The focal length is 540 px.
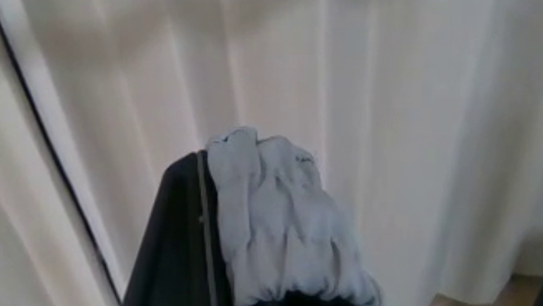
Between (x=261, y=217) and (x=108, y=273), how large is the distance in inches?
33.62

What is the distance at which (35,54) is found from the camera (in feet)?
1.98

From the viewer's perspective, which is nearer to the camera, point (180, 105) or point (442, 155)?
point (180, 105)

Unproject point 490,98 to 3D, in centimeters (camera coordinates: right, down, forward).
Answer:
(31.6, -7.8, 88.4)

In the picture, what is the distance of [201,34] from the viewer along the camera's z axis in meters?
0.70

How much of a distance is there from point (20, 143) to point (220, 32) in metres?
0.30

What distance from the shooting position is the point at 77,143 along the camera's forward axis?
0.69m

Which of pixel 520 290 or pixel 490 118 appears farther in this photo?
pixel 520 290

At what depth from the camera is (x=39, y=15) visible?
591 mm

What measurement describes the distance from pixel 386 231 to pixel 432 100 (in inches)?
11.90

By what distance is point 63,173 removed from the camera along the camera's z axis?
28.72 inches

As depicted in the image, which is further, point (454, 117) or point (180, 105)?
point (454, 117)

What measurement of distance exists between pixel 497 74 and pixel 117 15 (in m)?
0.54

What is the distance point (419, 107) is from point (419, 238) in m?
0.29

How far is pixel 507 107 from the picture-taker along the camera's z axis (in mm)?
918

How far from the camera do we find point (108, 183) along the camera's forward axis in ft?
2.55

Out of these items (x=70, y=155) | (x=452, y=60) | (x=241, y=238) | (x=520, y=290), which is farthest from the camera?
(x=520, y=290)

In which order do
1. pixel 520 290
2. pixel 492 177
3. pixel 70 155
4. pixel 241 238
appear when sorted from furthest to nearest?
pixel 520 290
pixel 492 177
pixel 70 155
pixel 241 238

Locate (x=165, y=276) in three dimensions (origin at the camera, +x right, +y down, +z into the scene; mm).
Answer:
(-18, 21, 90)

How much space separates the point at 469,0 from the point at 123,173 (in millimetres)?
520

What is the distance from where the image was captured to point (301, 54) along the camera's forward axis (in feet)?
2.45

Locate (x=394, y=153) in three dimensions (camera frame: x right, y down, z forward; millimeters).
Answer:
(195, 2, 951)

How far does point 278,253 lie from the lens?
9.0 centimetres
